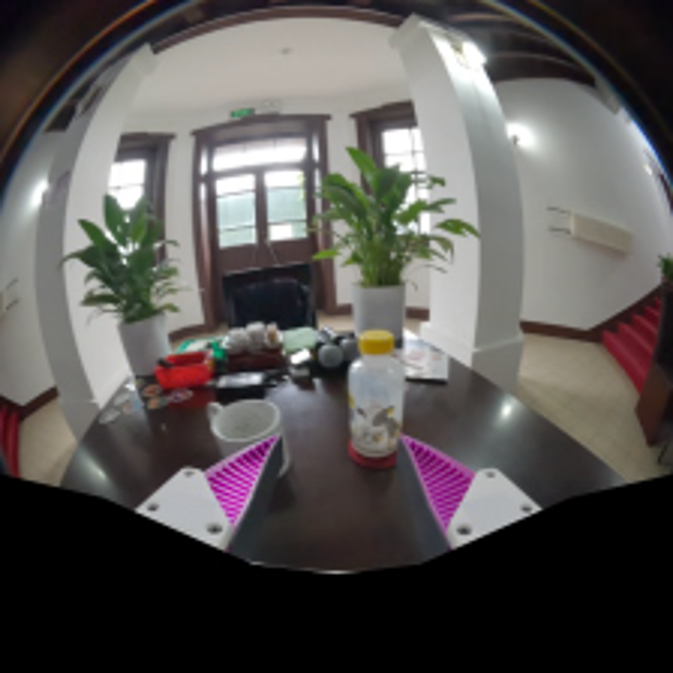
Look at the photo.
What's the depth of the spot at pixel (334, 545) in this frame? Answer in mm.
Approximately 206 millimeters

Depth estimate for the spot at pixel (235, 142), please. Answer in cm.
Approximately 278.0 centimeters

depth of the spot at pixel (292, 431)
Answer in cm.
Approximately 40.1 centimeters

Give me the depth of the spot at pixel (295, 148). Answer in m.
Approximately 3.023 meters

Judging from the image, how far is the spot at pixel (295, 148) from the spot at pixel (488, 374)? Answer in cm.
Approximately 365.8 centimeters

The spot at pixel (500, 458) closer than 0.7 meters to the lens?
Yes

